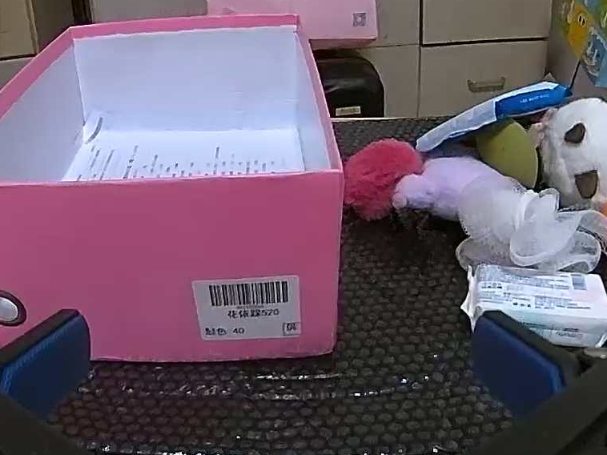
For the white tissue pack and the white panda plush, which is farther from the camera? Tell me briefly.
=> The white panda plush sits farther back.
How much distance separates the camera from the pink box at column 189, row 225 in inches? Tell me briefly.
=> Roughly 10.5 inches.
What depth does the camera see the pink pompom at in inches? Tell me briefly.
=> Around 16.0 inches.
Whats the length of the pink pompom
Give it in inches. Tell me briefly.
=> About 2.3 inches.
